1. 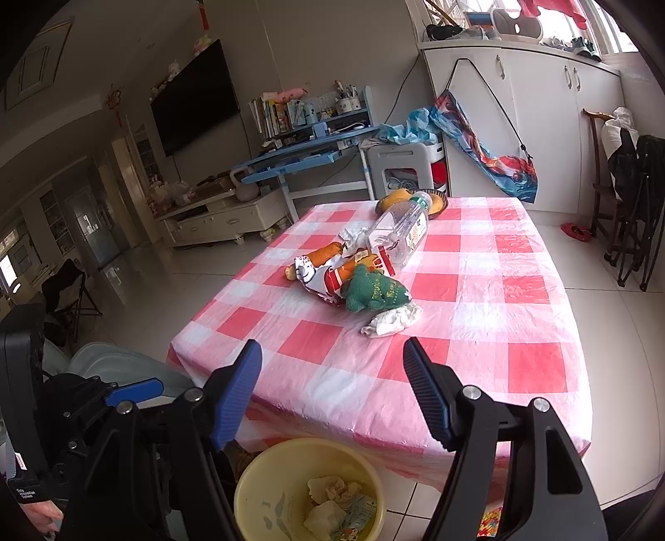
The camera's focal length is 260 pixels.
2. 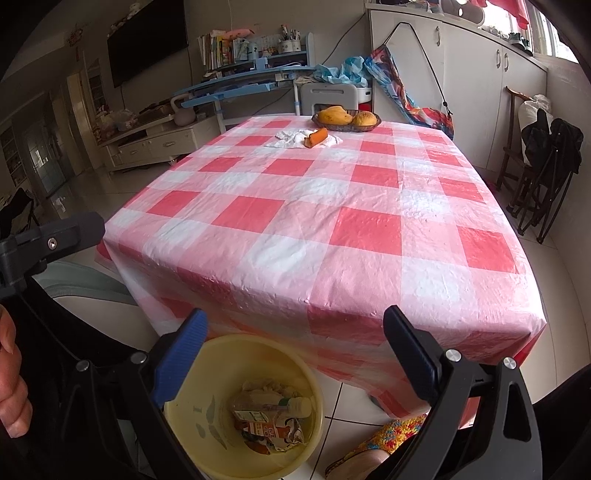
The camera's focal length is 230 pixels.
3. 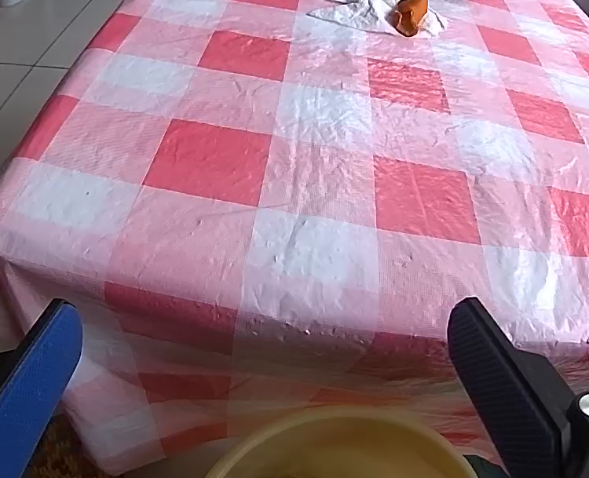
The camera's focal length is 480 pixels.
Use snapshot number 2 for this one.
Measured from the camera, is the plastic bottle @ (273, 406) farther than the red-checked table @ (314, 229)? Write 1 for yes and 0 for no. 1
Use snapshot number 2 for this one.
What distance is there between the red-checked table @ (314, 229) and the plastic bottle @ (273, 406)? Around 0.352 m.
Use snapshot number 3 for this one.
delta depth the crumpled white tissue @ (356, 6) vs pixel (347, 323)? By about 0.166 m.
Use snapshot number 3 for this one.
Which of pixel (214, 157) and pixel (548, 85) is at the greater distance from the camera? Pixel (548, 85).
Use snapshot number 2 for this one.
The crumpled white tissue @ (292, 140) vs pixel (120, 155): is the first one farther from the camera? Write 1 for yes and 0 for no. 0
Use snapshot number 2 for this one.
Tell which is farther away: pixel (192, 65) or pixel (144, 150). Pixel (144, 150), it's more distant.
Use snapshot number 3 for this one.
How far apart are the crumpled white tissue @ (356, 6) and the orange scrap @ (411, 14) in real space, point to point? That's roughly 0.046 m.
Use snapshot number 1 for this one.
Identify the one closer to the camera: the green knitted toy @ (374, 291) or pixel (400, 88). I'd say the green knitted toy @ (374, 291).
